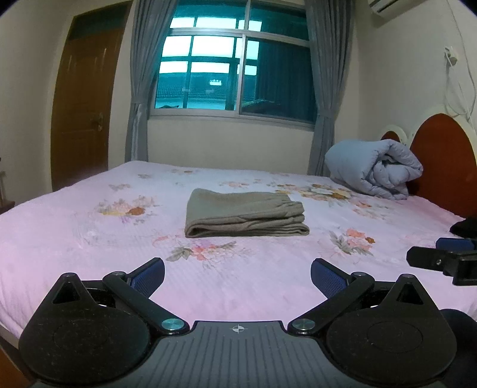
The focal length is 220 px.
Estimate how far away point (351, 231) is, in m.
0.58
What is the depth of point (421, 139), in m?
1.08
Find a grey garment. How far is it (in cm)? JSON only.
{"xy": [254, 213], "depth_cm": 52.8}
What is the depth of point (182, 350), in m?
0.05
